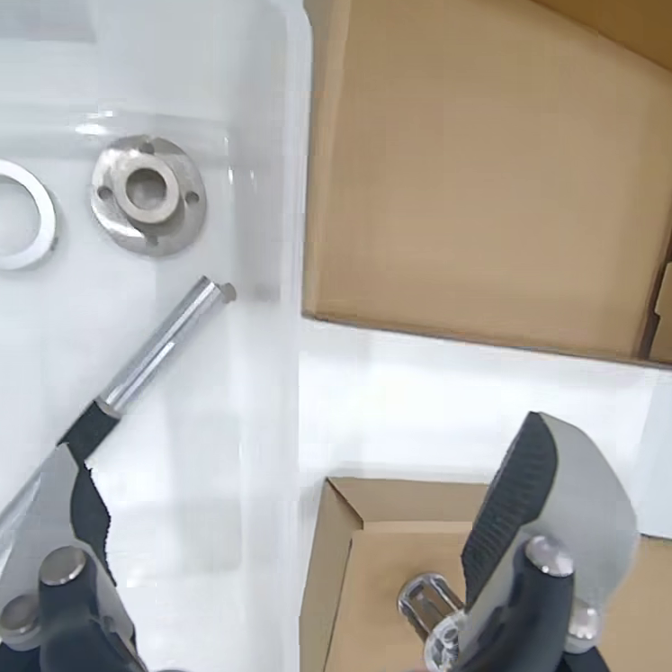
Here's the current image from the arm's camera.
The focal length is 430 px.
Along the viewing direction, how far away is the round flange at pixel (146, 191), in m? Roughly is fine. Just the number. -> 0.23
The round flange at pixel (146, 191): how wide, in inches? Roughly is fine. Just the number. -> 2
